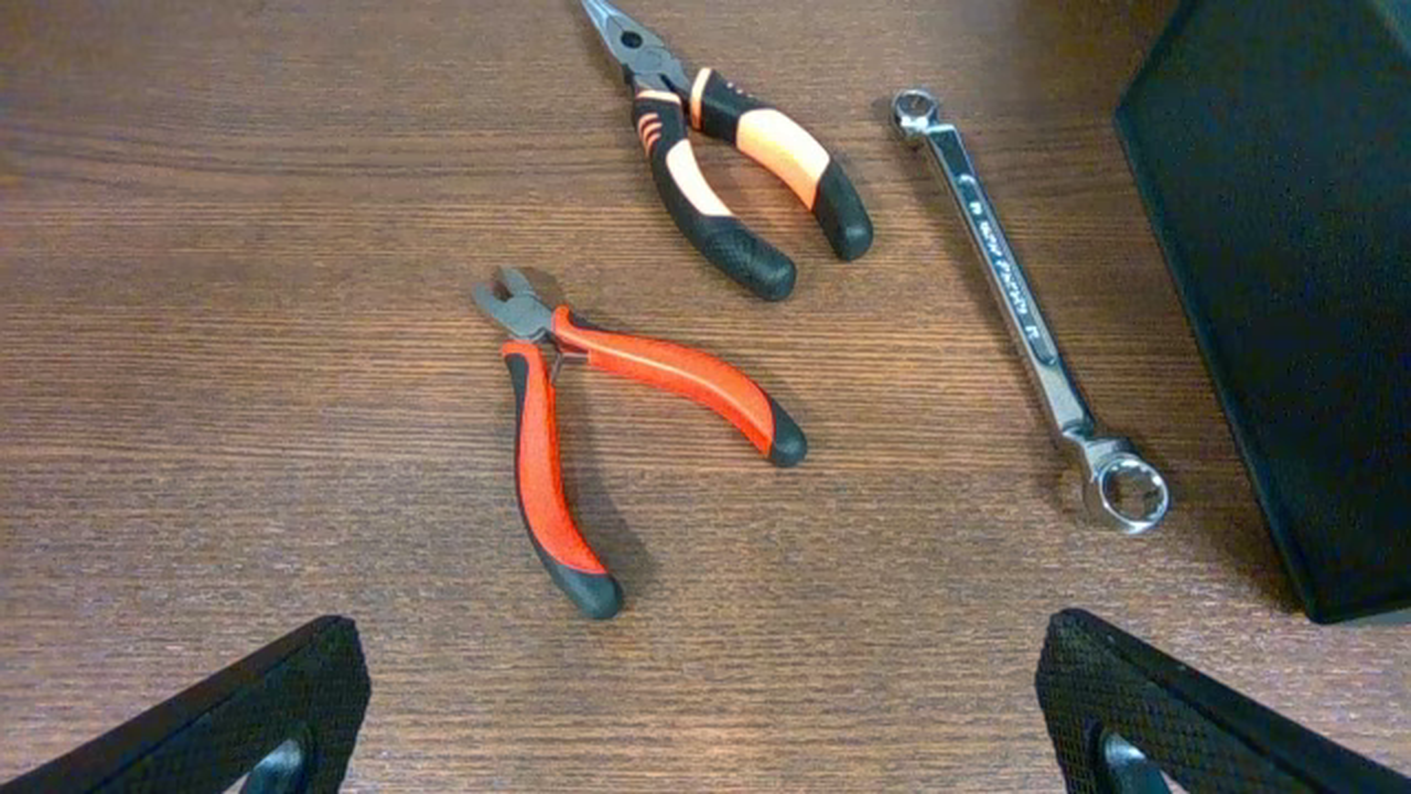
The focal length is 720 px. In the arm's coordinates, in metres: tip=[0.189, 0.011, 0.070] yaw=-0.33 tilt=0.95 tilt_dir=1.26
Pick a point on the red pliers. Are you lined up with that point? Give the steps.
Red pliers: pixel (673, 367)
Where the gripper would land if lowered vertically: (708, 708)
Offset right in the picture ~ -0.011 m
Offset up in the picture ~ 0.086 m
Picture right, in the arm's axes = (cos(yaw), sin(yaw)) = (cos(-0.33), sin(-0.33)) = (0.946, -0.324)
Picture up, in the arm's axes = (-sin(yaw), cos(yaw)) = (0.324, 0.946)
Move = offset right * picture right + offset up * picture up = -0.011 * (0.946, -0.324) + 0.086 * (0.324, 0.946) = (0.017, 0.085) m
Target = tip + move = (0.189, 0.011) + (0.017, 0.085) = (0.206, 0.096) m
Distance to move = sqrt(0.017**2 + 0.085**2) = 0.087 m
Lined up (within 0.02 m)? 0.087 >= 0.02, so no
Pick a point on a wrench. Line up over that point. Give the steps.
Wrench: pixel (1125, 486)
Where the gripper would land if lowered vertically: (708, 708)
Offset right in the picture ~ 0.113 m
Offset up in the picture ~ 0.056 m
Picture right, in the arm's axes = (cos(yaw), sin(yaw)) = (cos(-0.33), sin(-0.33)) = (0.946, -0.324)
Picture up, in the arm's axes = (-sin(yaw), cos(yaw)) = (0.324, 0.946)
Move = offset right * picture right + offset up * picture up = 0.113 * (0.946, -0.324) + 0.056 * (0.324, 0.946) = (0.125, 0.016) m
Target = tip + move = (0.189, 0.011) + (0.125, 0.016) = (0.314, 0.027) m
Distance to move = sqrt(0.125**2 + 0.016**2) = 0.126 m
Lined up before moving (within 0.02 m)? 0.126 >= 0.02, so no
